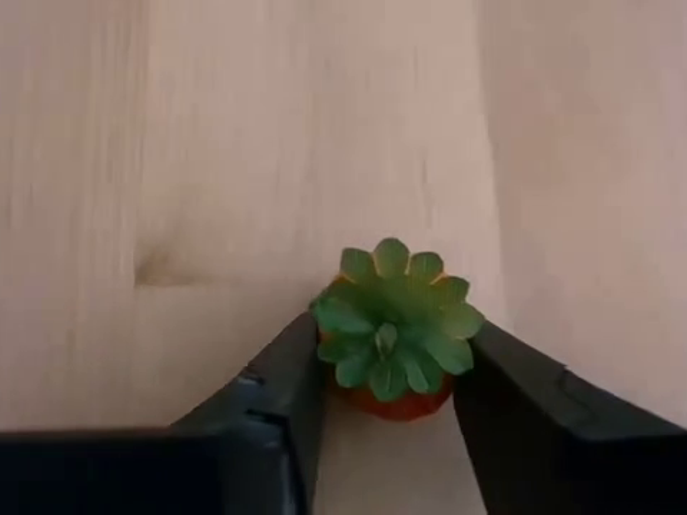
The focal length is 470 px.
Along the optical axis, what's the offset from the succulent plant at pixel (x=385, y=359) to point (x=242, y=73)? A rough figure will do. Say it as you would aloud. five centimetres
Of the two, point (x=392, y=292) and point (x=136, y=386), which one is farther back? point (x=136, y=386)
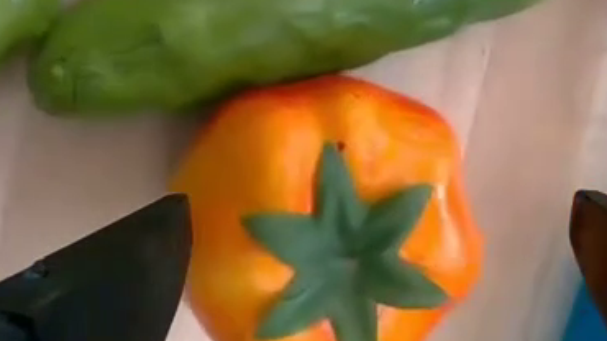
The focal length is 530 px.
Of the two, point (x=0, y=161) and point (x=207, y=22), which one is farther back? point (x=0, y=161)
